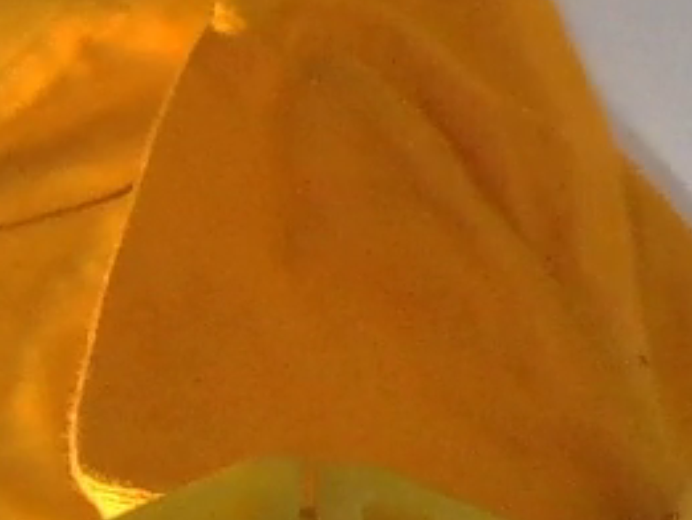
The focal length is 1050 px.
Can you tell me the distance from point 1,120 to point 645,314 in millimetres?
168

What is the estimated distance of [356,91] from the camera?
0.832ft

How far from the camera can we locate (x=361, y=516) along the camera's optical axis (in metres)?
0.082

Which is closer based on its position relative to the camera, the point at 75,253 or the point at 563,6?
the point at 75,253

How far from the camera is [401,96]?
10.17 inches

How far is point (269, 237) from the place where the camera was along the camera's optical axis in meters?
0.241

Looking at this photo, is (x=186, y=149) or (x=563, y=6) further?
(x=563, y=6)

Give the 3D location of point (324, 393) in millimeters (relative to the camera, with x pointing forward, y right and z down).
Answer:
(239, -5, 29)

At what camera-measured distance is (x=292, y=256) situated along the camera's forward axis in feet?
0.799

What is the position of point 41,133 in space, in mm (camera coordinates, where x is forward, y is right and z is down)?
(249, -74, -31)

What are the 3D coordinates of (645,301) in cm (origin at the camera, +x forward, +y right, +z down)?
(27.5, 7.6, 1.0)

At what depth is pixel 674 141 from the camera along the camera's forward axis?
282mm

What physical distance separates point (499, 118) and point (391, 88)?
0.093 feet

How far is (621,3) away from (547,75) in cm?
3.3

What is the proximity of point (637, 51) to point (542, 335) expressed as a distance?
8.2 centimetres

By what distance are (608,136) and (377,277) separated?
0.246ft

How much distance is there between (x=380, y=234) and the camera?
9.91 inches

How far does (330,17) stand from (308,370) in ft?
0.276

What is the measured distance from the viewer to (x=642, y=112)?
281mm

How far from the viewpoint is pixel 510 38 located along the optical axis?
10.49 inches
